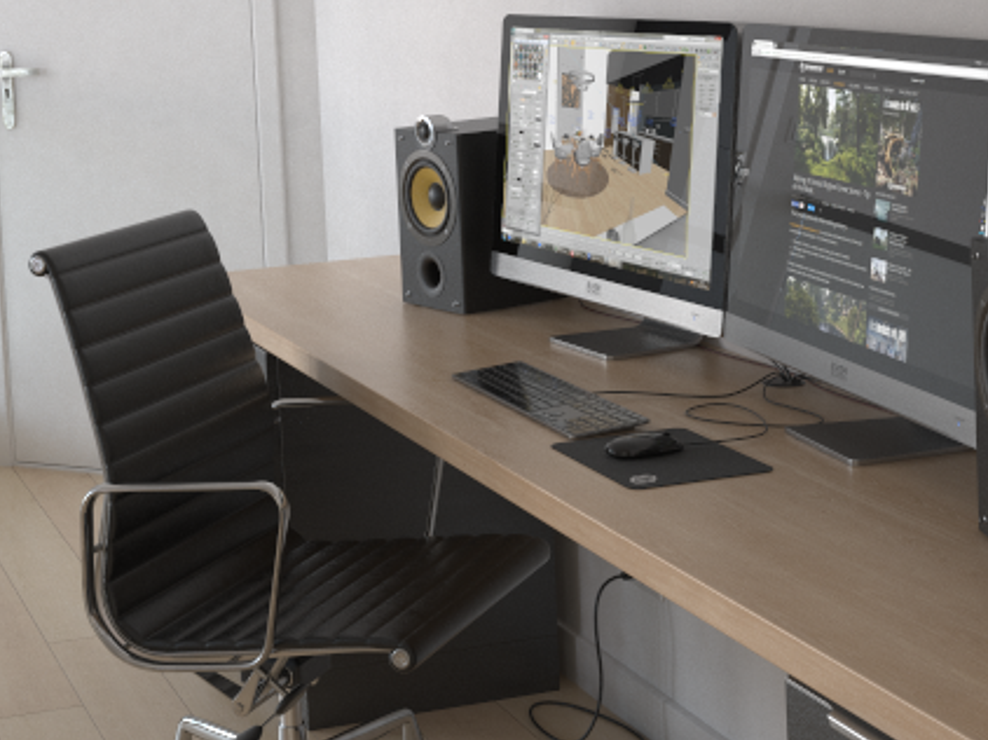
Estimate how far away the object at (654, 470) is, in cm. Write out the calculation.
Edges: (553, 445), (770, 467)
Actual size ~ 28.1 cm
Size in pixels = sqrt((770 - 553)**2 + (467 - 445)**2) = 218 px
Focal length ~ 2080 px
Depth = focal length * actual size / size in pixels = 2080 * 28.1 / 218 = 268.1 cm
